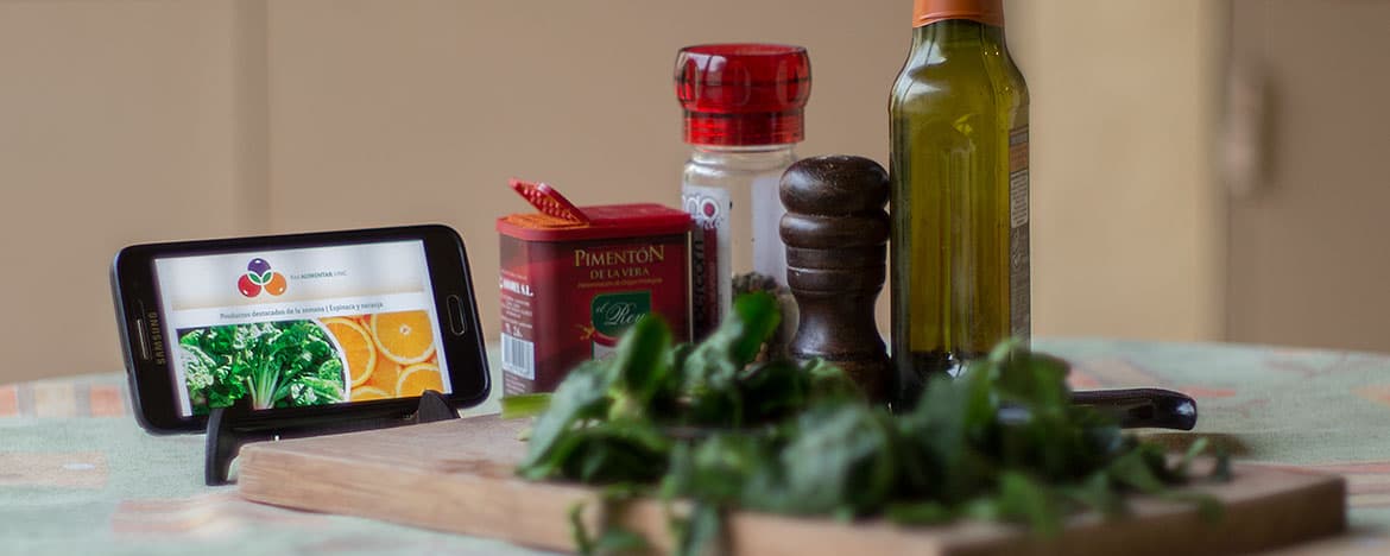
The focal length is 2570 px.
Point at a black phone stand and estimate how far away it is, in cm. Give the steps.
Location: (272, 430)
Endpoints: (209, 443), (450, 408)
Size in pixels = √((450 - 209)² + (443 - 408)²) = 244 px
Physical size ≈ 9.8 cm
Distance = focal length × physical size / size in pixels = 2570 × 9.8 / 244 = 103.2 cm
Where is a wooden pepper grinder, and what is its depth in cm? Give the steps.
Location: (836, 261)
Endpoints: (828, 156), (871, 398)
Size in pixels = √((871 - 828)² + (398 - 156)²) = 246 px
Physical size ≈ 10.0 cm
Distance = focal length × physical size / size in pixels = 2570 × 10.0 / 246 = 104.5 cm
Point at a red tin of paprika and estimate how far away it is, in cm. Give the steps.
Location: (583, 283)
Endpoints: (504, 337), (687, 215)
Size in pixels = √((687 - 504)² + (337 - 215)²) = 220 px
Physical size ≈ 9.2 cm
Distance = focal length × physical size / size in pixels = 2570 × 9.2 / 220 = 107.5 cm
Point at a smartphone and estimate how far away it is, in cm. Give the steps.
Location: (297, 326)
Endpoints: (122, 334), (475, 317)
Size in pixels = √((475 - 122)² + (334 - 317)²) = 353 px
Physical size ≈ 14.6 cm
Distance = focal length × physical size / size in pixels = 2570 × 14.6 / 353 = 106.3 cm
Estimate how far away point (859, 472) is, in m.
0.809
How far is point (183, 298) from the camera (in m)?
1.043
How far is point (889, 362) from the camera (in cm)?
106.3
